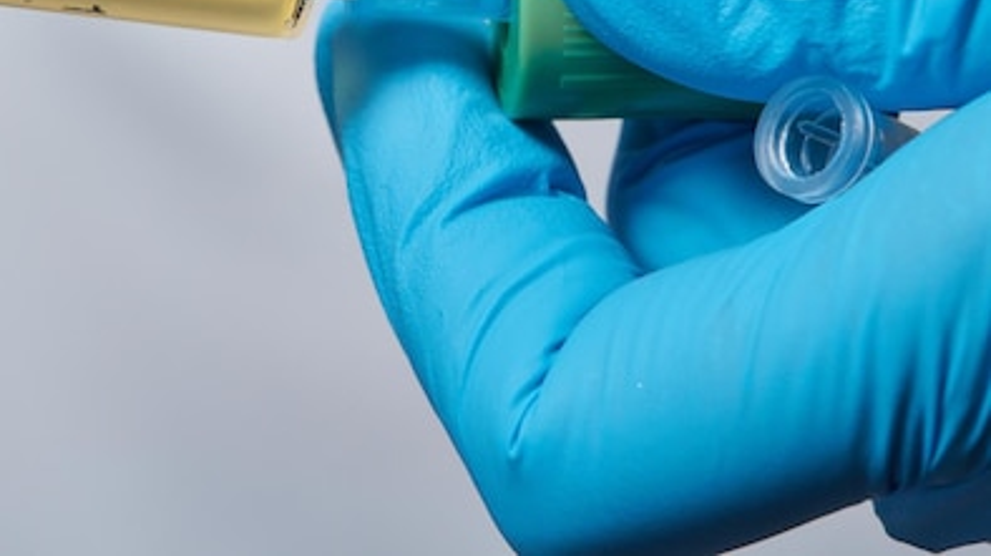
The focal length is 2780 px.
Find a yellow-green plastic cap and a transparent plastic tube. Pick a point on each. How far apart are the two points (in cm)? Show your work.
Yellow-green plastic cap: pixel (567, 46), depth ≈ 20.6 cm
Transparent plastic tube: pixel (823, 139), depth ≈ 20.3 cm
Difference in the image plane ≈ 2.0 cm
Depth difference = 20.6 - 20.3 = 0.3 cm
Distance = √(difference in the image plane² + depth difference²) = √(2.0² + 0.3²) = 2.0 cm
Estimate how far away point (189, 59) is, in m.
0.257
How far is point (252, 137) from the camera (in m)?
0.256
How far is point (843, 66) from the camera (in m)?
0.198
